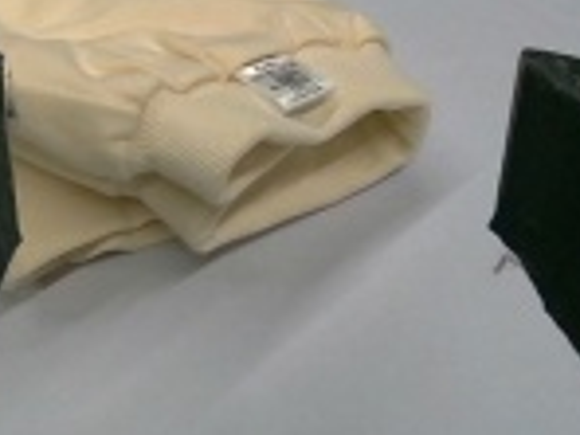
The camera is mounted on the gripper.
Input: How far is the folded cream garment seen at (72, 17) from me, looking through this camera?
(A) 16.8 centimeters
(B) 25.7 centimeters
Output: B
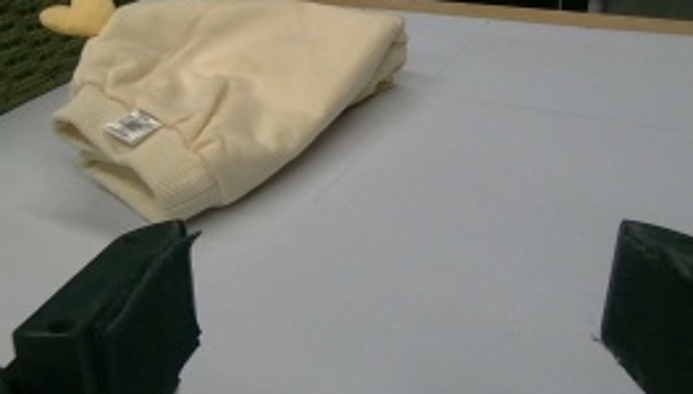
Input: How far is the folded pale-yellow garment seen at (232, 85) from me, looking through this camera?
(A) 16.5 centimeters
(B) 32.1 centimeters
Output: B
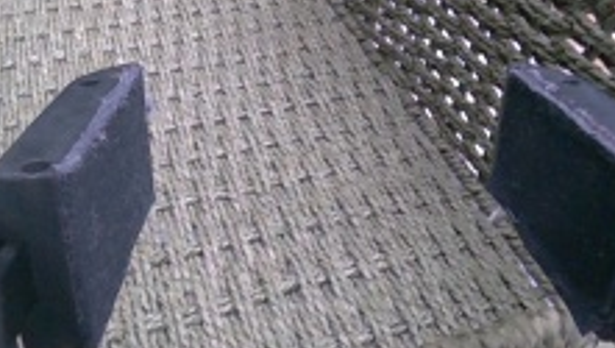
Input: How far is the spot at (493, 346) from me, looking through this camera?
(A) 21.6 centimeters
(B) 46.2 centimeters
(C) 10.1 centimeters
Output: C
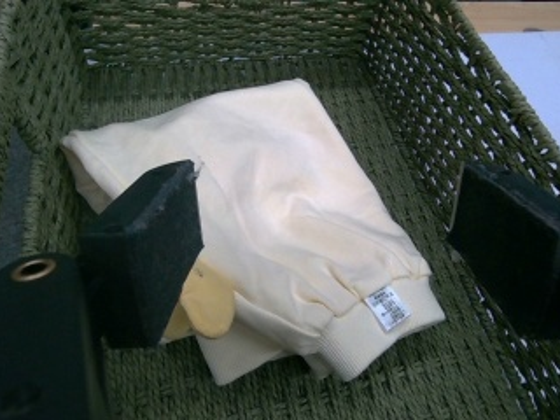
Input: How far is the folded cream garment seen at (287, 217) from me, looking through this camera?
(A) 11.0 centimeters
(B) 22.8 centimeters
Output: B
